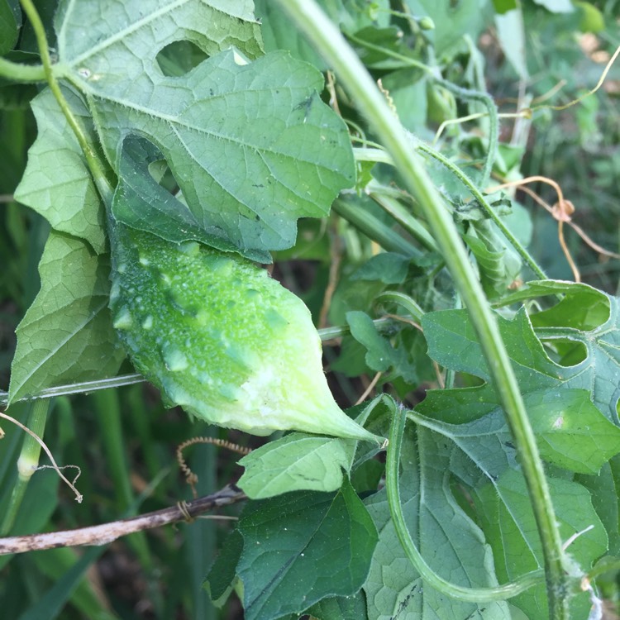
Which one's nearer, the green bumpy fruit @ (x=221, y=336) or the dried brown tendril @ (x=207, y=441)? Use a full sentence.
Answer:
Of the green bumpy fruit @ (x=221, y=336) and the dried brown tendril @ (x=207, y=441), the one in front from the camera's view is the green bumpy fruit.
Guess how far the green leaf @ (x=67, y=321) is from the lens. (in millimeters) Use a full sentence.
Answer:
The camera is separated from the green leaf @ (x=67, y=321) by 216 millimeters.
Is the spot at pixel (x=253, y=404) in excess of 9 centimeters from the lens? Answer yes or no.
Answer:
Yes.
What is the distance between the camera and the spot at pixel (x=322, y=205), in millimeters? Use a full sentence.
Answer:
The range from the camera to the spot at pixel (x=322, y=205) is 201 millimeters.
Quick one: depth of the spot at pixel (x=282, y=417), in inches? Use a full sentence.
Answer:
Looking through the camera, the spot at pixel (x=282, y=417) is about 7.7 inches away.
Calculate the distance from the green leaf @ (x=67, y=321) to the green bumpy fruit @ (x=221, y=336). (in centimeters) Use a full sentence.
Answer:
Going straight from the green leaf @ (x=67, y=321) to the green bumpy fruit @ (x=221, y=336) covers 4.2 centimeters.
